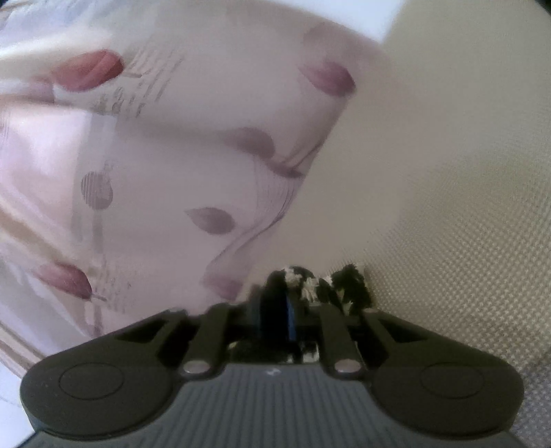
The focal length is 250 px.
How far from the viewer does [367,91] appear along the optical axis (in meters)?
0.247

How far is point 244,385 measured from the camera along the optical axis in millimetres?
50

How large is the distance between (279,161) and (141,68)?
9.66 inches

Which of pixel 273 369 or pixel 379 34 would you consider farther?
pixel 379 34

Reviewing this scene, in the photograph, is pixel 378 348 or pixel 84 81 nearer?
pixel 378 348

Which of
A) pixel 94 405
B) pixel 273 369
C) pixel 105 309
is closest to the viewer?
pixel 94 405

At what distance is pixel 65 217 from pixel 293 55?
1.662 ft

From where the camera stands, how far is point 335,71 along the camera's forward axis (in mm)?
314

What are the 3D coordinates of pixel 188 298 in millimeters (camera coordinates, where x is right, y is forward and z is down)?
(-176, 511, 138)

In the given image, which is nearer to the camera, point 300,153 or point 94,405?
point 94,405

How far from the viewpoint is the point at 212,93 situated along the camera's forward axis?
0.302 m

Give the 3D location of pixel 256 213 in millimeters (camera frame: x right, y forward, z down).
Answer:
(-27, 431, -31)

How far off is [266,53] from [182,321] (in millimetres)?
343

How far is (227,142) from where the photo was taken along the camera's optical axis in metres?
0.366

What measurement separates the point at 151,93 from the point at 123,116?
89 millimetres

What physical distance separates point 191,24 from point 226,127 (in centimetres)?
16.5

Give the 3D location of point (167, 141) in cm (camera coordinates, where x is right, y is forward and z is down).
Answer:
(-16.3, 36.1, -14.1)

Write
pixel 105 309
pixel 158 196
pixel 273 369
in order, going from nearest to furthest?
1. pixel 273 369
2. pixel 158 196
3. pixel 105 309

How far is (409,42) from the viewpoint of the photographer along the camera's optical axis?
177 mm

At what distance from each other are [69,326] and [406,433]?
822 mm

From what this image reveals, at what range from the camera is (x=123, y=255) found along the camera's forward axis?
452 mm

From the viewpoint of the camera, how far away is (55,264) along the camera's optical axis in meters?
0.404

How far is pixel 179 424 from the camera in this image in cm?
3.8
